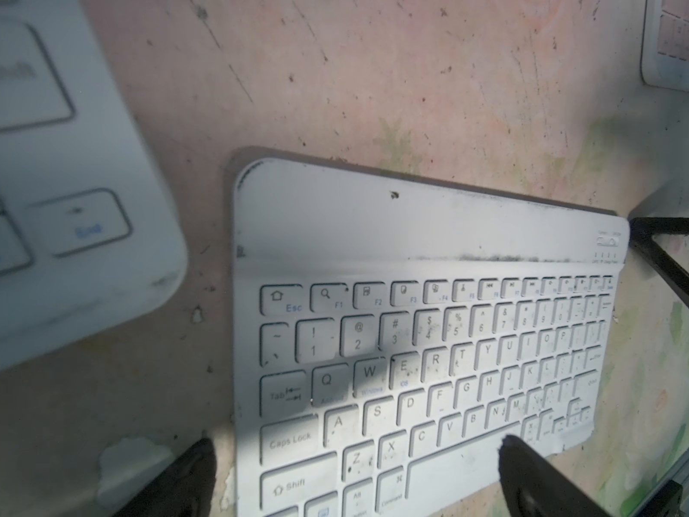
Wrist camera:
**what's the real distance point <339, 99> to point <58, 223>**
Looks like 81mm.

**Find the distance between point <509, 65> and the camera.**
It's roughly 129mm from the lens.

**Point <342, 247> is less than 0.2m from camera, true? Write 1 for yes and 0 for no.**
1

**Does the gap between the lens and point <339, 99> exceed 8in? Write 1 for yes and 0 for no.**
0

